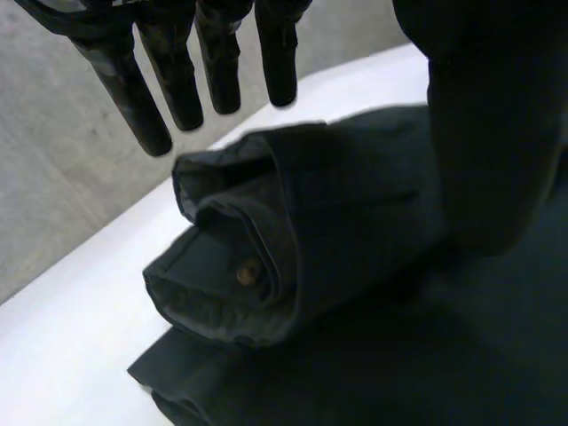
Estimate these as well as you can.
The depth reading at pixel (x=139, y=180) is seventy-one centimetres.
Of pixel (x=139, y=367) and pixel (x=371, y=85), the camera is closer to pixel (x=139, y=367).
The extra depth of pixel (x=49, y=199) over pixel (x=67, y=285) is eleven centimetres.
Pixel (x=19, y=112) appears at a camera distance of fifty-seven centimetres.
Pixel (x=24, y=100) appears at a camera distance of fifty-eight centimetres.
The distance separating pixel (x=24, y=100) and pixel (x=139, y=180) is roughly twenty-three centimetres.
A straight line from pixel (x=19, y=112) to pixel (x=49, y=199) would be fifteen centimetres long.
